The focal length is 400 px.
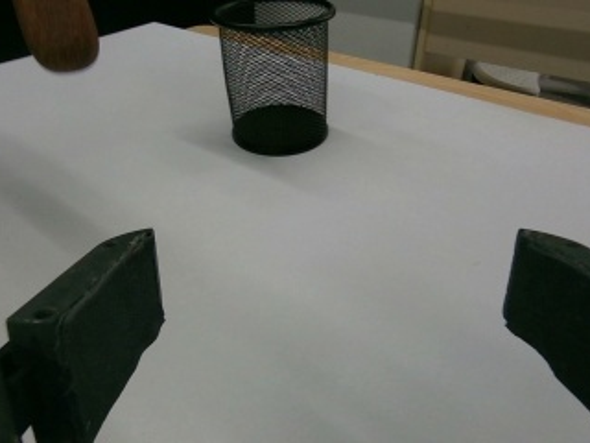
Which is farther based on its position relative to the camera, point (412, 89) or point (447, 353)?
point (412, 89)

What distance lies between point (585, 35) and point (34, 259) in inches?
56.96

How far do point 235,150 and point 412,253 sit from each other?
0.556 feet

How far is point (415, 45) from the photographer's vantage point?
142.2 centimetres

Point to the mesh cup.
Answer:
[275, 74]

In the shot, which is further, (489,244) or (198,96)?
(198,96)

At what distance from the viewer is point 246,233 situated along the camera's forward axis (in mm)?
250

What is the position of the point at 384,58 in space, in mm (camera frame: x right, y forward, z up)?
(337, 1504, 615)

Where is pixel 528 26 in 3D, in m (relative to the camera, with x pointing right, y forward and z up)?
(0.711, 1.209, 0.593)

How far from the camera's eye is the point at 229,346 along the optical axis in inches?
7.42

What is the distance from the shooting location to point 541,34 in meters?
1.197

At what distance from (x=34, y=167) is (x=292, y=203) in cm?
21.0

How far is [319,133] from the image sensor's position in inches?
12.87

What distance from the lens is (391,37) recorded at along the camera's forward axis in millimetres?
1448

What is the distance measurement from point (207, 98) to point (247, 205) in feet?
0.622

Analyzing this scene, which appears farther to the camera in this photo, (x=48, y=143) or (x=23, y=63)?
(x=23, y=63)

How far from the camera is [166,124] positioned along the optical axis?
366 millimetres

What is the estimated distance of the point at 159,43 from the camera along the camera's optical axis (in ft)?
1.839
